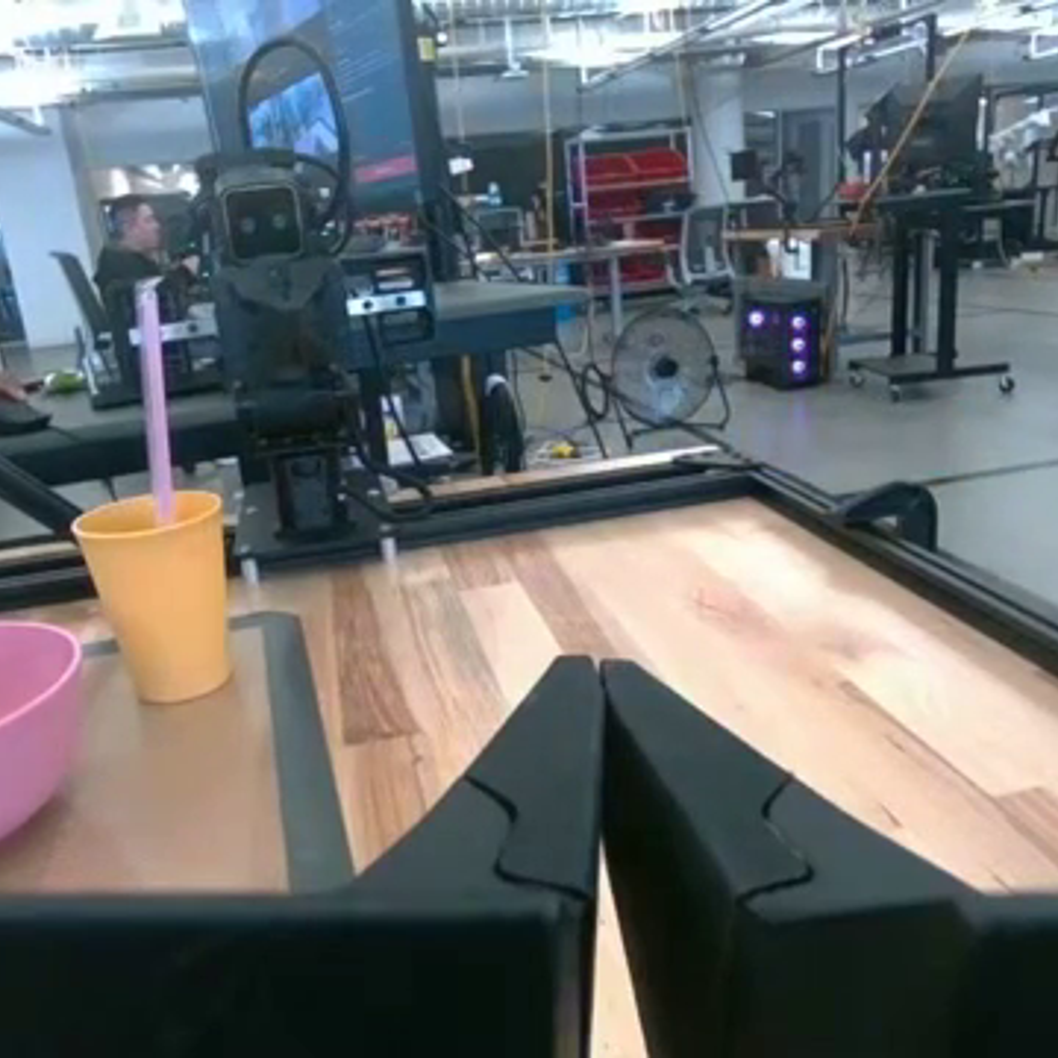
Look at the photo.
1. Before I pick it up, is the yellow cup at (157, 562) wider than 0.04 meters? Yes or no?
yes
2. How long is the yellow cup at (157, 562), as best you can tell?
0.120 meters
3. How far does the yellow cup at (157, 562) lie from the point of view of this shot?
0.499 meters
